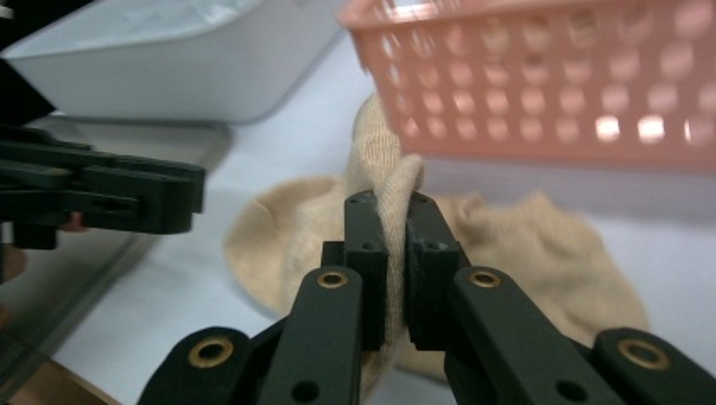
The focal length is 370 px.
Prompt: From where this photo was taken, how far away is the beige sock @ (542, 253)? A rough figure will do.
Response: 14 centimetres

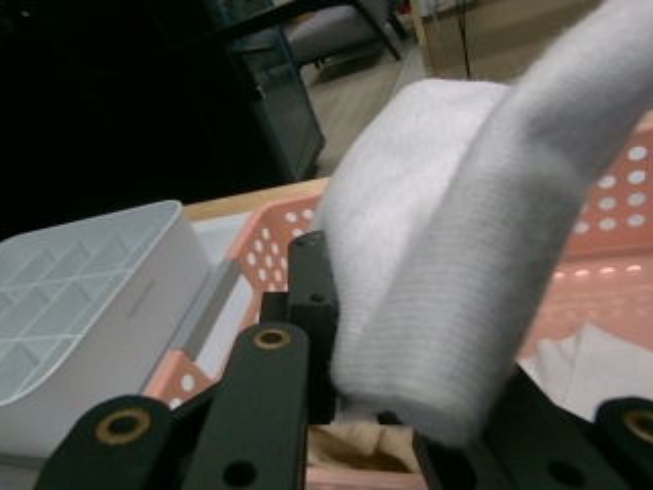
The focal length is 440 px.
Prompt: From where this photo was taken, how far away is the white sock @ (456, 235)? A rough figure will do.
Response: 7 centimetres

